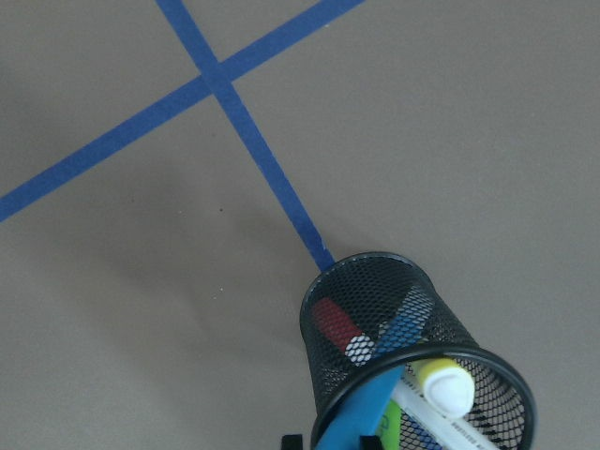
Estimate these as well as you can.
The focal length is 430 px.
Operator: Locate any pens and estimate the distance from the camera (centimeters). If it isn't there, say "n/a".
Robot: (x=445, y=386), 15.0 cm
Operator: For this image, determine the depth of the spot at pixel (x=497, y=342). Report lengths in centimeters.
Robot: around 27.4 cm
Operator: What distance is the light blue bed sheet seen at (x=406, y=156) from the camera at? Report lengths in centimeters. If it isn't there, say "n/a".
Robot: n/a
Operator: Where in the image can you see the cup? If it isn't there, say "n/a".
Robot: (x=375, y=310)
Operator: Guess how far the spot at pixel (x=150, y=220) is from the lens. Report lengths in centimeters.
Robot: around 22.9 cm
